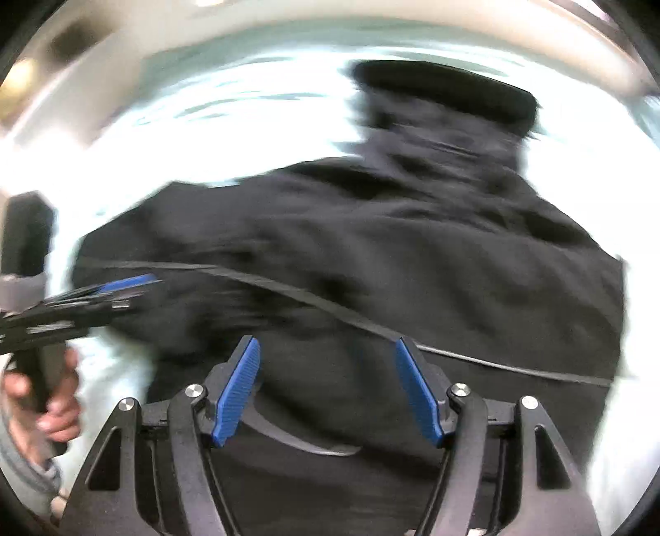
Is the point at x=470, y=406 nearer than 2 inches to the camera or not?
No
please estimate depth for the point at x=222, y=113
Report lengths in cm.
37.3
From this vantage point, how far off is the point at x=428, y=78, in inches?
9.3
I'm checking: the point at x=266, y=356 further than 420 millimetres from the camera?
No
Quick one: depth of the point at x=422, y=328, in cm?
19.3
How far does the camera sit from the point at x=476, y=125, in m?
0.234
